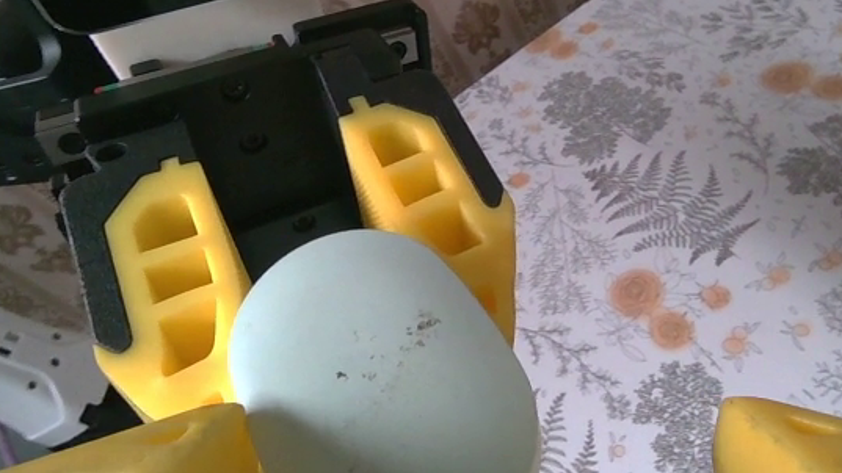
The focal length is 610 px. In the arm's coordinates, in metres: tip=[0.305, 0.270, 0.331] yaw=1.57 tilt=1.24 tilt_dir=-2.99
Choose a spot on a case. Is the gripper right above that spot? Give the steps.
Case: at (381, 401)
Where the gripper would land: (487, 429)
Gap right in the picture ~ -0.010 m
Gap up in the picture ~ 0.001 m
Picture right, in the arm's axes = (cos(yaw), sin(yaw)) = (cos(1.57), sin(1.57)) = (0.001, 1.000)
Picture up, in the arm's axes = (-sin(yaw), cos(yaw)) = (-1.000, 0.001)
Move = gap right * picture right + gap up * picture up = -0.010 * (0.001, 1.000) + 0.001 * (-1.000, 0.001) = (-0.001, -0.010) m
New position = tip + move = (0.305, 0.270) + (-0.001, -0.010) = (0.304, 0.260) m
Length of the move = sqrt((-0.001)**2 + (-0.010)**2) = 0.010 m
Lined up (within 0.02 m)? 0.010 < 0.02, so yes
